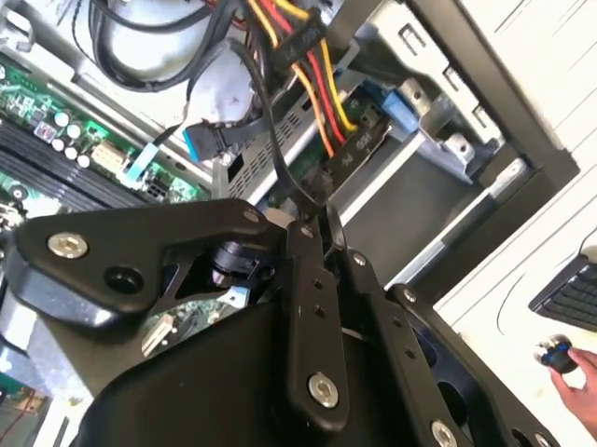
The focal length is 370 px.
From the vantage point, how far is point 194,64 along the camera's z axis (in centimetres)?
24.2

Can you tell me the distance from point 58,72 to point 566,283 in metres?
0.736

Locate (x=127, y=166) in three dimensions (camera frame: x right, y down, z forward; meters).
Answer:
(-0.128, -0.043, 0.275)

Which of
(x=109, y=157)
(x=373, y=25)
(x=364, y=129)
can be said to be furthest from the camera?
(x=109, y=157)

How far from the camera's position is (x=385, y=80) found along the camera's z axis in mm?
153

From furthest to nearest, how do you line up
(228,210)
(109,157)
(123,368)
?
(109,157), (228,210), (123,368)

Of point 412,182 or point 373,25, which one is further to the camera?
point 412,182

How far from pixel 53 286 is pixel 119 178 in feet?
0.772

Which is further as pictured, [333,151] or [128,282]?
[333,151]

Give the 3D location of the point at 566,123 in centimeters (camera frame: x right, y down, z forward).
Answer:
(26.8, -10.0, 36.4)

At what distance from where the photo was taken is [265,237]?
4.44 inches

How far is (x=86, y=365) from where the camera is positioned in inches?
2.53

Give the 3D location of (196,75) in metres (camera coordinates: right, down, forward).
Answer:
(-0.070, -0.102, 0.253)

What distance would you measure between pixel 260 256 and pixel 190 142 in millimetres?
150

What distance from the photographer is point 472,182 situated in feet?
0.592

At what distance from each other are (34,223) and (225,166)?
183 mm

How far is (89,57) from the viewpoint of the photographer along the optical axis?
25.2 cm

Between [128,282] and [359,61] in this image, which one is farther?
[359,61]

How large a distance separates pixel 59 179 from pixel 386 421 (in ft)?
0.953

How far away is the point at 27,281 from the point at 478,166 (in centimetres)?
17.2

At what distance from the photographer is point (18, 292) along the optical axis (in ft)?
0.215

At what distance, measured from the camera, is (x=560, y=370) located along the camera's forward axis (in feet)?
2.362

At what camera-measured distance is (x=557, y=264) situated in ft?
2.000
